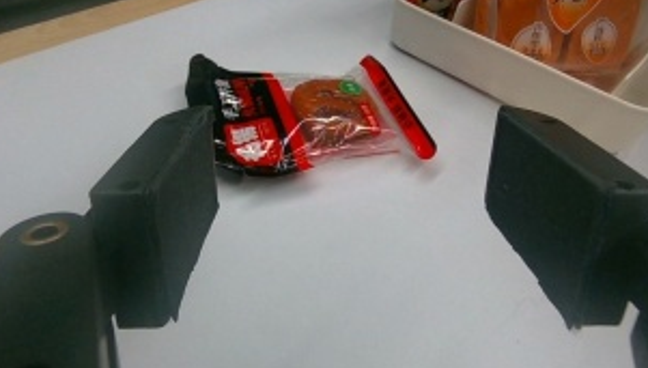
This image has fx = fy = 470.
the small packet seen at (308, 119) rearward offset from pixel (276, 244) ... 1.9 inches
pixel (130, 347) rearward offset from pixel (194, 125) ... 4.5 inches
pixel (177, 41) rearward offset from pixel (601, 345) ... 5.5 inches
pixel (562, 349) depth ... 9.3 inches
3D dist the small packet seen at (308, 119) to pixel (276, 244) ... 3.5 inches
